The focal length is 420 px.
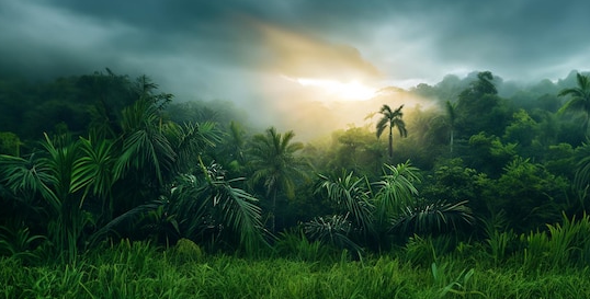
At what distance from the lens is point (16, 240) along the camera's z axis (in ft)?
21.7

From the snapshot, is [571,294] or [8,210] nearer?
[571,294]

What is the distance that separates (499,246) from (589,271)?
1.06 m

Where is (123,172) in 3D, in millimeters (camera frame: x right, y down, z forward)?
(-2914, 393, 7272)

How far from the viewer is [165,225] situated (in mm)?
7944

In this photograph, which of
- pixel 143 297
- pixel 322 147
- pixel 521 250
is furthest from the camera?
pixel 322 147

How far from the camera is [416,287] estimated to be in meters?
4.25

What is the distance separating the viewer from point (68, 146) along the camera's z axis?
6.61 m

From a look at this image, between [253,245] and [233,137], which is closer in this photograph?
[253,245]

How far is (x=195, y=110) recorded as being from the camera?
5620 cm

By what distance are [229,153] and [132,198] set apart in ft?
88.5

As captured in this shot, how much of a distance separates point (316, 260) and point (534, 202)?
14.5 m

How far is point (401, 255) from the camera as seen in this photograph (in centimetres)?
670

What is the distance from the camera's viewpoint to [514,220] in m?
13.0

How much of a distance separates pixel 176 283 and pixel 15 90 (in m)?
49.9

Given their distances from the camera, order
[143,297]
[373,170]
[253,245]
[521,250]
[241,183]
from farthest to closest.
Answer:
[373,170] > [241,183] > [253,245] > [521,250] > [143,297]

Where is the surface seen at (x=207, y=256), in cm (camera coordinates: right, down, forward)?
(-134, 166, 653)

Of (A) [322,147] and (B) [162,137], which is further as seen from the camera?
(A) [322,147]

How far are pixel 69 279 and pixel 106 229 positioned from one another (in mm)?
2956

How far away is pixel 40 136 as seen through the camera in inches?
1307

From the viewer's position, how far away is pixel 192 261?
587 centimetres

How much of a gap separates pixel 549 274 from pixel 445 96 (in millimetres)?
78772

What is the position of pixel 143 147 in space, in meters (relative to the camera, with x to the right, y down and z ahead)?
(-2.56, -0.04, 7.22)
